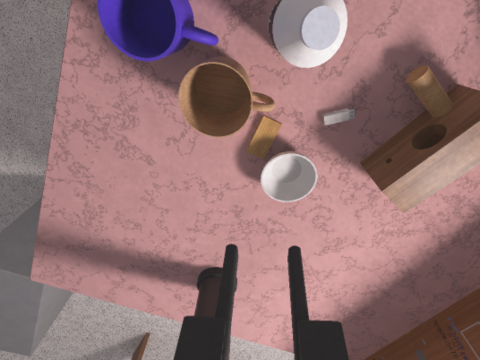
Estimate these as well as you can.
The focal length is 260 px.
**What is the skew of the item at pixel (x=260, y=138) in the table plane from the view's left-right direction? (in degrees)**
67

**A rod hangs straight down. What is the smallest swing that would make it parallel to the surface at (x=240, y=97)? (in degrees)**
89

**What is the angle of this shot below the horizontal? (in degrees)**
59

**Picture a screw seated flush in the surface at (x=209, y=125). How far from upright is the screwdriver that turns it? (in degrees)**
89

